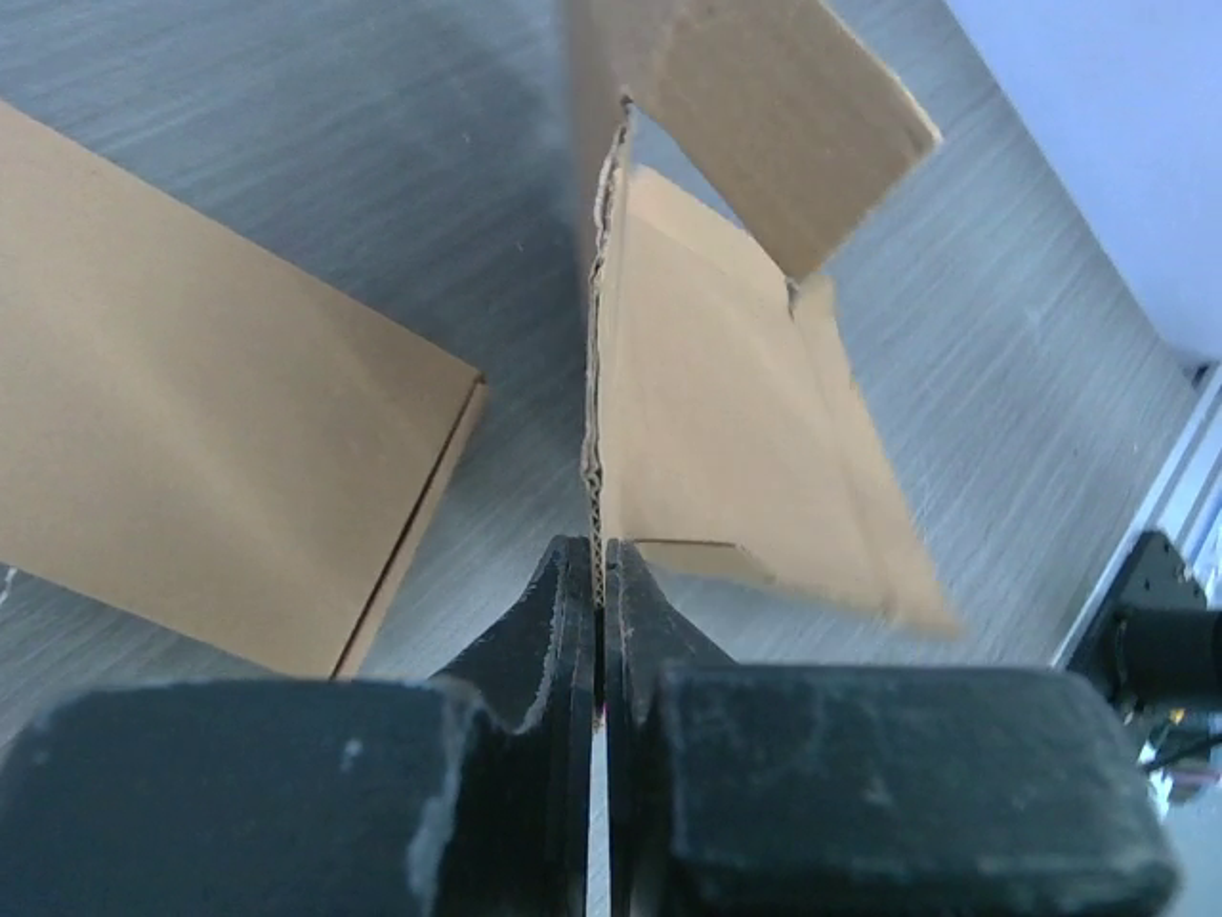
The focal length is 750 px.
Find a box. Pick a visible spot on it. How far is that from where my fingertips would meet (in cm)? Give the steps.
Where the fingertips would meet: at (596, 554), depth: about 14.9 cm
Box: at (231, 444), depth: about 25.4 cm
Ahead = object depth - fingertip depth = 25.4 - 14.9 = 10.5 cm
Right of the fingertips: about -12.7 cm
Down from the fingertips: about -2.4 cm
Straight-line distance = sqrt(ahead^2 + right^2 + down^2) = sqrt(10.5^2 + (-12.7)^2 + (-2.4)^2) = 16.7 cm
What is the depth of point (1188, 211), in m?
0.569
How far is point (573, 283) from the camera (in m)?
0.363
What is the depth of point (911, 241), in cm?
48.3
